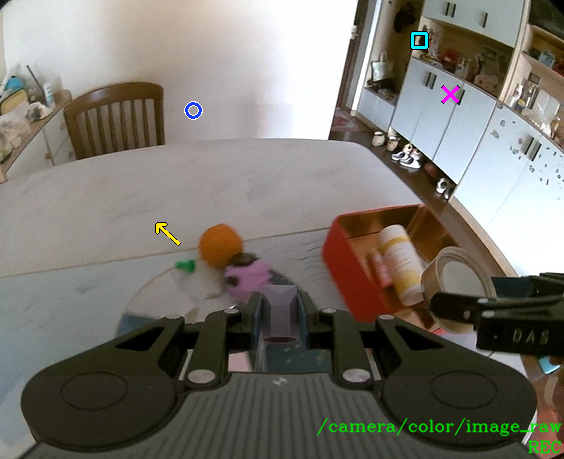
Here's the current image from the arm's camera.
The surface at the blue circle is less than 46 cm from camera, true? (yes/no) no
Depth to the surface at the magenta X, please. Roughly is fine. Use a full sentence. The camera is separated from the surface at the magenta X by 156 cm.
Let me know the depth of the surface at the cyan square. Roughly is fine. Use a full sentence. Along the camera's viewing axis, the surface at the cyan square is 167 cm out.
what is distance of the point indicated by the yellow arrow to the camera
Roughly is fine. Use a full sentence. Seen from the camera, the point indicated by the yellow arrow lies at a depth of 36 cm.
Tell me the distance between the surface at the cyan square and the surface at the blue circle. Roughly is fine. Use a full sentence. The Euclidean distance from the surface at the cyan square to the surface at the blue circle measures 217 cm.
